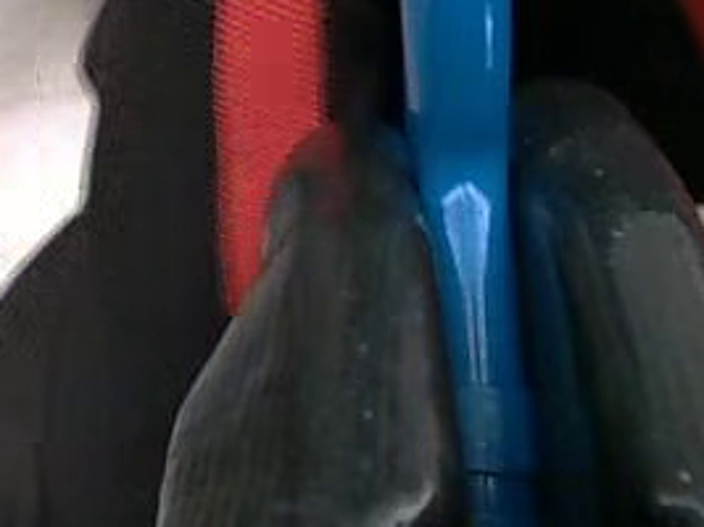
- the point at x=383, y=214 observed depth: 74 mm
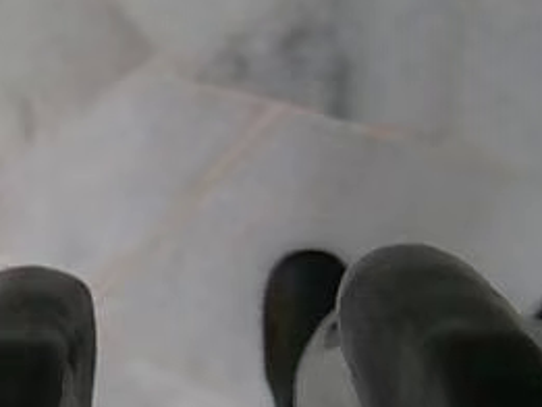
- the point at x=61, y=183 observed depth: 613 mm
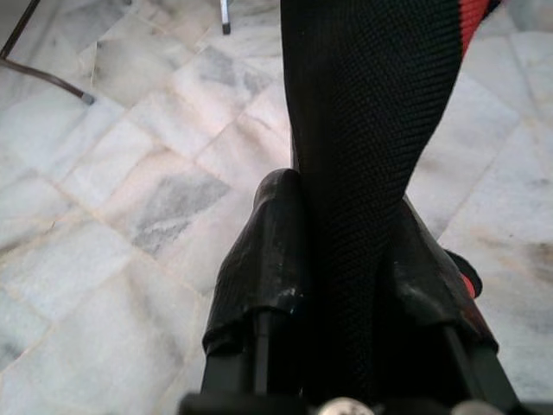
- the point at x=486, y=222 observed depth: 787 mm
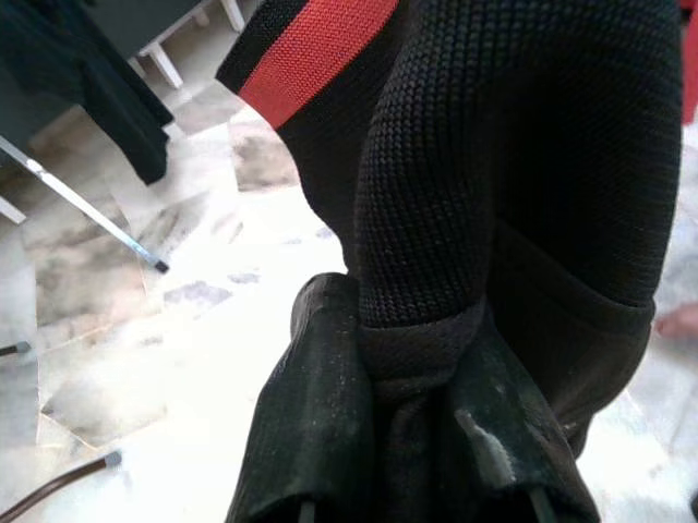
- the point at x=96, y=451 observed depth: 933 mm
